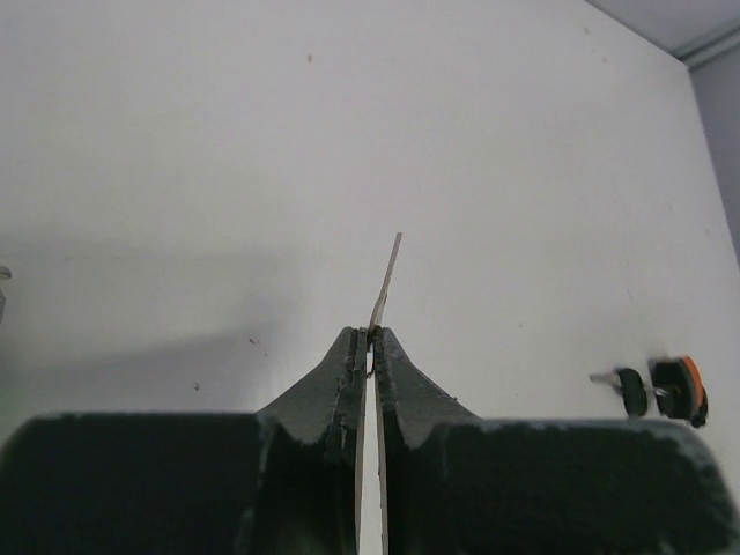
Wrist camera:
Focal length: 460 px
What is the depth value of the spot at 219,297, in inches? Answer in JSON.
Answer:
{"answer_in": 7.0}
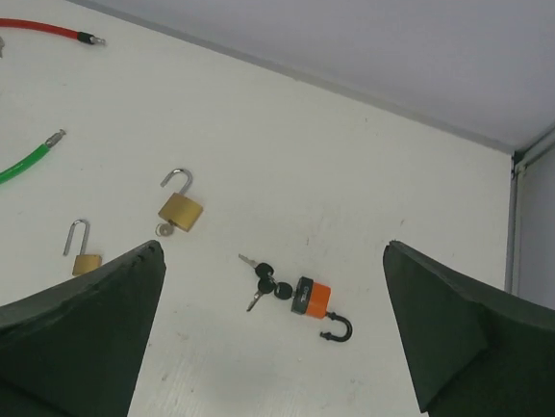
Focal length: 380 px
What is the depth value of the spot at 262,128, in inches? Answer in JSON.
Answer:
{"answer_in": 24.1}
